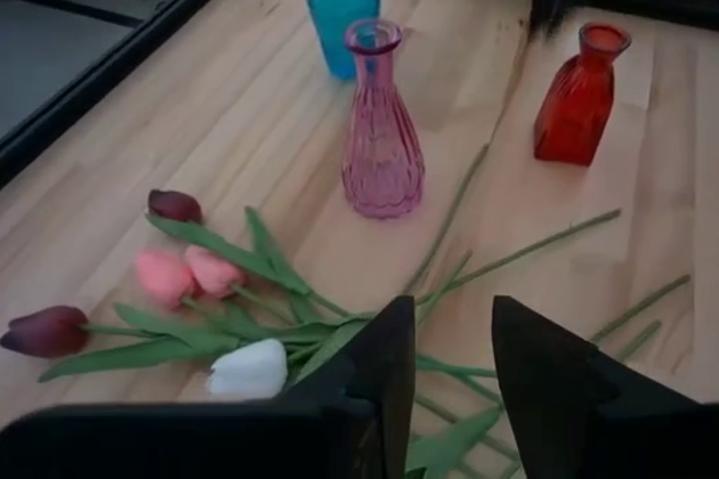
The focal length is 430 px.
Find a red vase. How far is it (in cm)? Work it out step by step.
Position in the image: (575, 111)
Opposite edges: (557, 160), (606, 25)
Apparent span = √((606 − 557)² + (160 − 25)²) = 144 px
Physical span ≈ 11.2 cm
Depth = focal length × physical span / apparent span = 430 × 11.2 / 144 = 33.4 cm
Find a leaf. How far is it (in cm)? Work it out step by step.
Position in the image: (161, 350)
Opposite edges: (43, 374), (186, 345)
Apparent span = √((186 − 43)² + (374 − 345)²) = 146 px
Physical span ≈ 9.6 cm
Depth = focal length × physical span / apparent span = 430 × 9.6 / 146 = 28.3 cm
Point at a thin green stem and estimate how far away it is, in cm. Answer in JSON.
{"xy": [412, 284], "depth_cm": 32.8}
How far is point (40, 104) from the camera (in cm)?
40.4
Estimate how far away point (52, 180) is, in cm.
38.0
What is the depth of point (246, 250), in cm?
34.3
